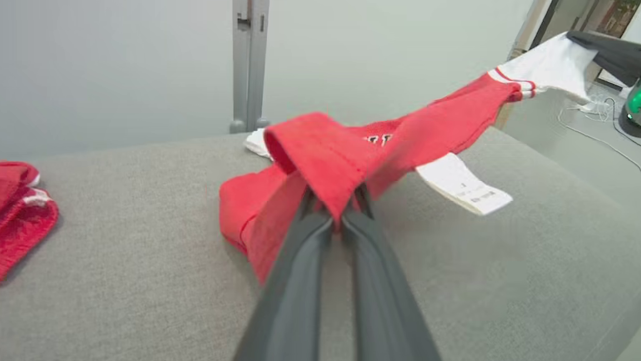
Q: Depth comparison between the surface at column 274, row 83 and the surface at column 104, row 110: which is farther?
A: surface at column 274, row 83
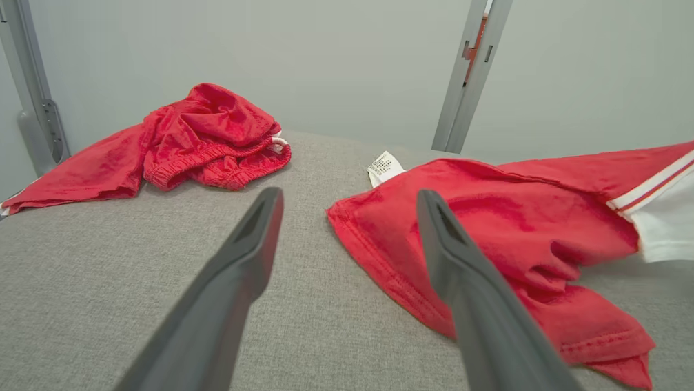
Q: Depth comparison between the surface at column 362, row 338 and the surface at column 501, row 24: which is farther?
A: surface at column 501, row 24
